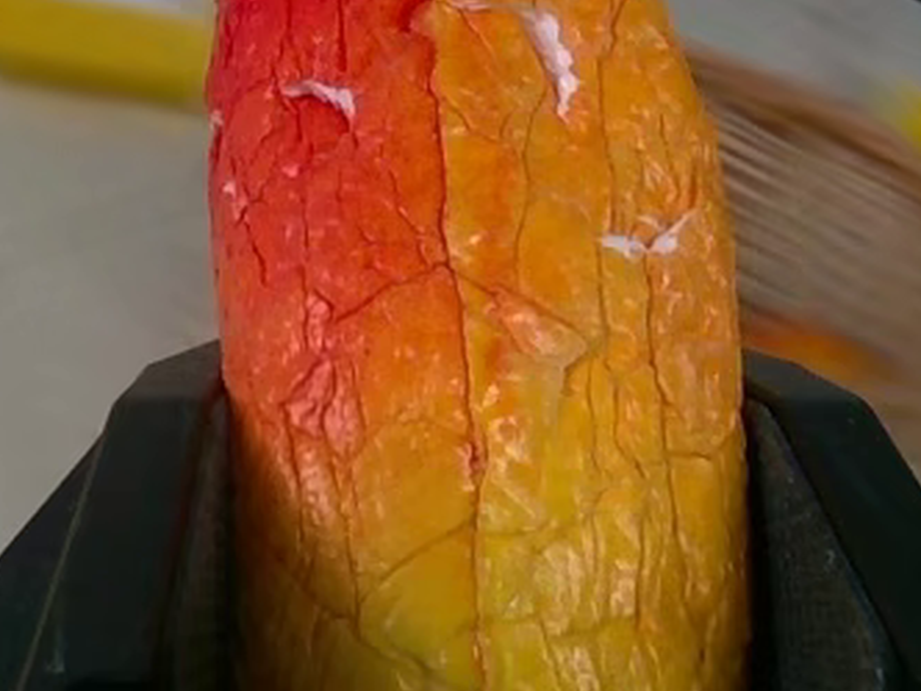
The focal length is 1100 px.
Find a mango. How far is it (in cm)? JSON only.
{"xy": [470, 403], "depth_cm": 6.6}
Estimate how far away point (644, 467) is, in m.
0.067
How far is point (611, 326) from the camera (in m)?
0.068
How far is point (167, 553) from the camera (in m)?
0.062
